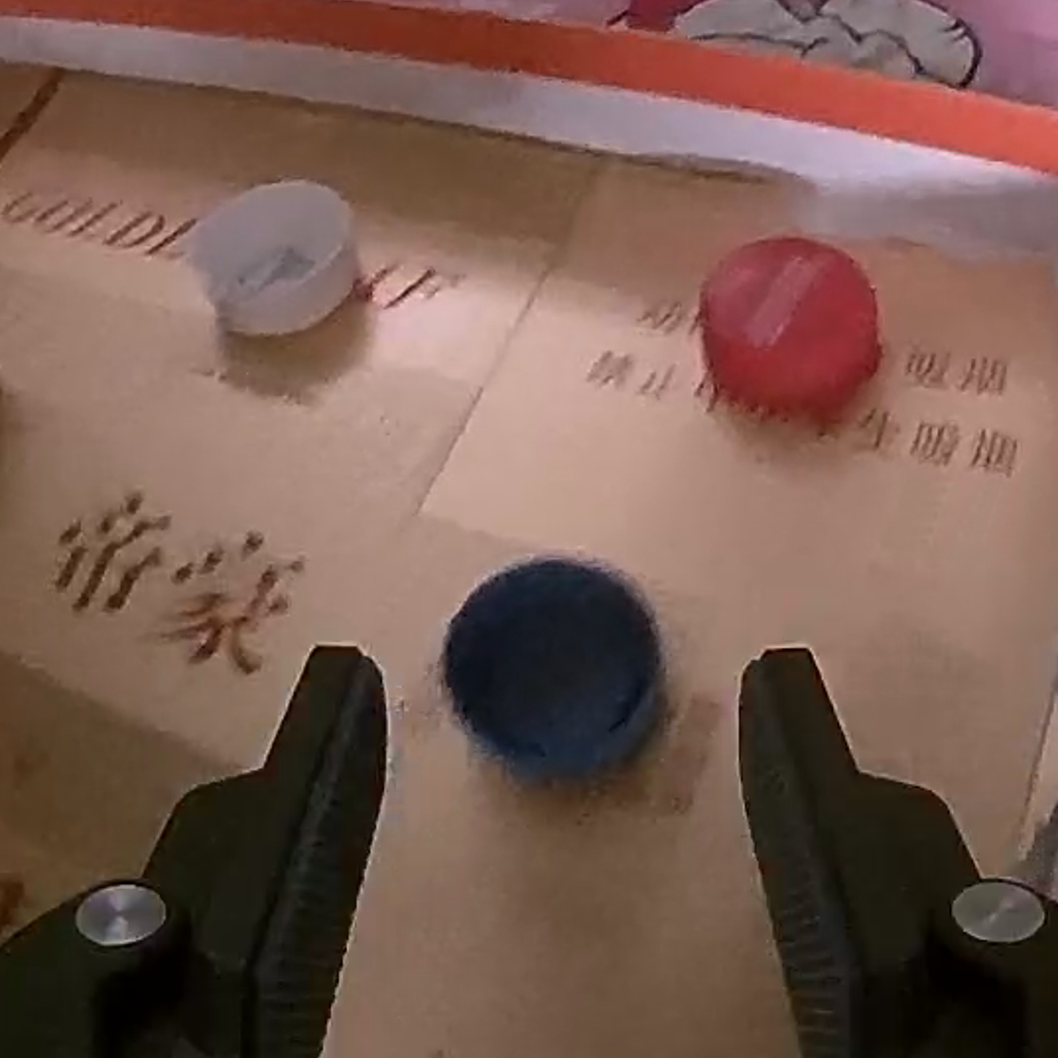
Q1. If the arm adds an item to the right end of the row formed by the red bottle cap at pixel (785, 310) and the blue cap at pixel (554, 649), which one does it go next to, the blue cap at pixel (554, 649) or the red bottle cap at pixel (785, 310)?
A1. the red bottle cap

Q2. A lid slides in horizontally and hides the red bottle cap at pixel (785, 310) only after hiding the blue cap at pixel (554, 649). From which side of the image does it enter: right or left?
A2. left

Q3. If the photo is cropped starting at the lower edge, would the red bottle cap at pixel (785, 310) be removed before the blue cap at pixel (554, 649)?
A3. no

